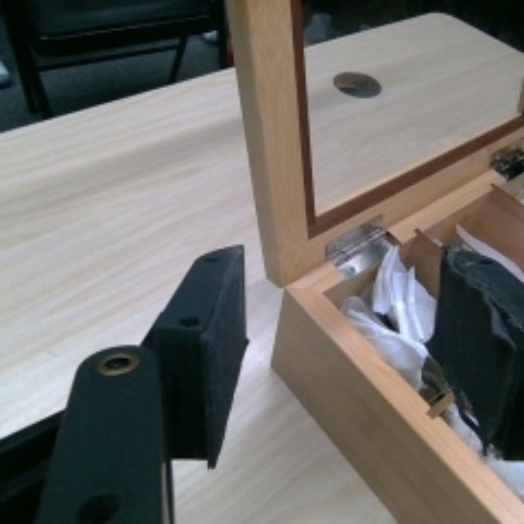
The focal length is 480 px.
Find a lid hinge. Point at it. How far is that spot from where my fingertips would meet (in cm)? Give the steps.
Where the fingertips would meet: at (343, 293), depth ~ 11.4 cm
Lid hinge: at (356, 249), depth ~ 23.2 cm
Ahead = object depth - fingertip depth = 23.2 - 11.4 = 11.8 cm
Right of the fingertips ~ 1.6 cm
Down from the fingertips ~ -1.3 cm
Straight-line distance = sqrt(ahead**2 + right**2 + down**2) = sqrt(11.8**2 + 1.6**2 + (-1.3)**2) = 12.0 cm
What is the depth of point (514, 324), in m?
0.061
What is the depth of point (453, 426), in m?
0.187
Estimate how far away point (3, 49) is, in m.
1.546
